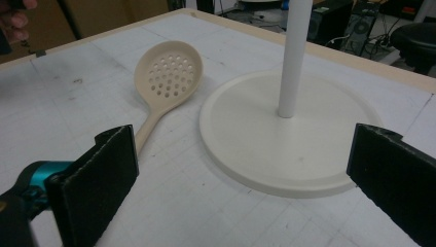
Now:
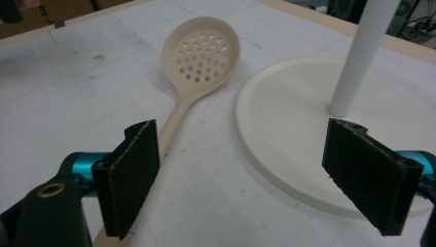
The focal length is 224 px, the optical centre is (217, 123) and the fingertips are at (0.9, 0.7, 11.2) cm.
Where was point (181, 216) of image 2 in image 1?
[150, 209]
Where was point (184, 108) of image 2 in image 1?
[155, 120]
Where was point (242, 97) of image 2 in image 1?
[205, 107]
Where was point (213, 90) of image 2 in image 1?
[180, 102]
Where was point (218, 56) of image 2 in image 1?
[185, 73]
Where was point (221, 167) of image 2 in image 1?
[186, 166]
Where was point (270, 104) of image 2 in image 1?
[229, 111]
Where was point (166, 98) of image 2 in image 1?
[139, 112]
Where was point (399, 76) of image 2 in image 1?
[337, 82]
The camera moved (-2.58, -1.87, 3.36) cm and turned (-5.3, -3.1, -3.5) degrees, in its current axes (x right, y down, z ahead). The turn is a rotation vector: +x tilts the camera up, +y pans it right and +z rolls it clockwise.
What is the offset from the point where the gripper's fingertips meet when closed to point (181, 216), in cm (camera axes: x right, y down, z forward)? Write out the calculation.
In image 1: (150, 209)
Lens distortion: small
Corrected for the turn = (150, 209) rotated by (5.3, 3.1, 3.5) degrees = (160, 181)
Shift in y = 181 - 216 = -35 px
Pixels from centre = 181 - 123 = 58 px
Depth = (focal length · move down - pixels from centre · move ahead) / shift = (224 · (-1.87) - 58 · 3.36) / (-35) = (-418.88 - 194.88) / (-35) = -613.76 / (-35) = 17.5 cm
Right of the camera = (x - centre x) · depth / focal length = (181 - 217) · 17.5 / 224 = -2.8 cm
Down from the camera = (y - centre y) · depth / focal length = (216 - 123) · 17.5 / 224 = 7.3 cm
From the fingertips = (right, down, depth) - fingertips = (-2.8, 7.3, 17.5) - (0.9, 0.7, 11.2) = (-3.7, 6.6, 6.3) cm
Is that point where the fingertips would close? no
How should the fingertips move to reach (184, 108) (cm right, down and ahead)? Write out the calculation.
In image 1: (155, 120)
Lens distortion: small
Corrected for the turn = (155, 120) rotated by (5.3, 3.1, 3.5) degrees = (168, 96)
Shift in x = 168 - 184 = -16 px
Pixels from centre = 168 - 217 = -49 px
Depth = (focal length · move right - pixels from centre · move ahead) / shift = (224 · (-2.58) - (-49) · 3.36) / (-16) = (-577.92 - (-164.64)) / (-16) = -413.28 / (-16) = 25.8 cm
Right of the camera = (x - centre x) · depth / focal length = (184 - 217) · 25.8 / 224 = -3.8 cm
Down from the camera = (y - centre y) · depth / focal length = (108 - 123) · 25.8 / 224 = -1.7 cm
From the fingertips = (right, down, depth) - fingertips = (-3.8, -1.7, 25.8) - (0.9, 0.7, 11.2) = (-4.7, -2.4, 14.6) cm
Is that point where the fingertips would close? no
